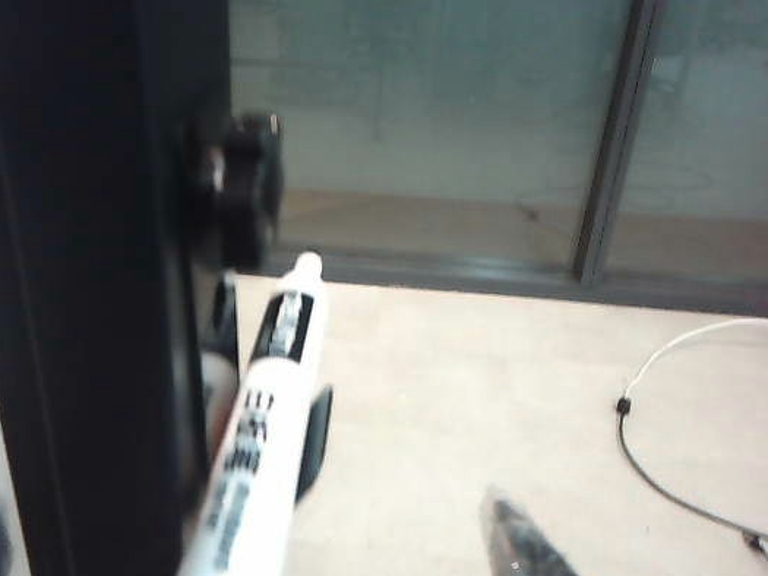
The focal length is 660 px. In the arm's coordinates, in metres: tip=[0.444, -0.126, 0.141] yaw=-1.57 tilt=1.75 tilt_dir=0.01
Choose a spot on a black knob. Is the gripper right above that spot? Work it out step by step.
Black knob: at (239, 186)
Going straight down, the gripper lands at: (245, 531)
Gap right in the picture ≈ -0.002 m
Gap up in the picture ≈ 0.010 m
Picture right, in the arm's axes = (cos(yaw), sin(yaw)) = (cos(-1.57), sin(-1.57)) = (0.001, -1.000)
Picture up, in the arm's axes = (-sin(yaw), cos(yaw)) = (1.000, 0.001)
Move = gap right × picture right + gap up × picture up = -0.002 × (0.001, -1.000) + 0.010 × (1.000, 0.001) = (0.010, 0.002) m
Target = tip + move = (0.444, -0.126) + (0.010, 0.002) = (0.454, -0.124) m
Distance to move = √(0.010² + 0.002²) = 0.010 m
Lined up (within 0.02 m)? 0.010 < 0.02, so yes
